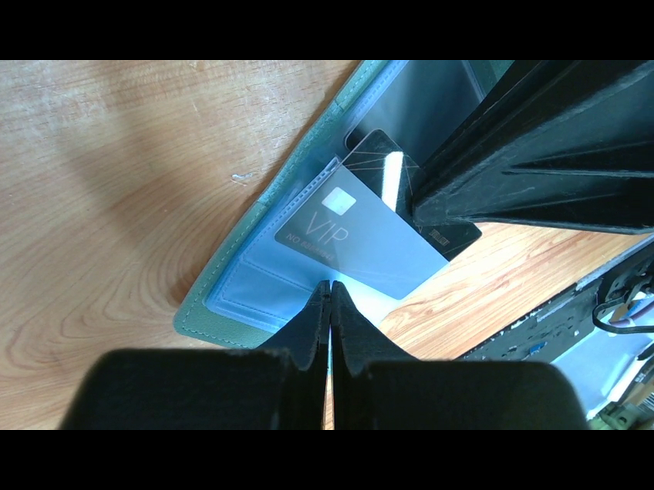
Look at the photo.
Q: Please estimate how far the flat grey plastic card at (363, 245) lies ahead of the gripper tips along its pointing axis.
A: 0.3 in
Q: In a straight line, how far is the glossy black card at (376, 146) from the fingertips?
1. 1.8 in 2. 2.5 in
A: 2
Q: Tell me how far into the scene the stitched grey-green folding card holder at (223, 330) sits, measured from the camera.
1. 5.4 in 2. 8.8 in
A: 1
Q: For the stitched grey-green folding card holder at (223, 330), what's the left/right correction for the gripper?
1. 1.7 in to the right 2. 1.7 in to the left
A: 2
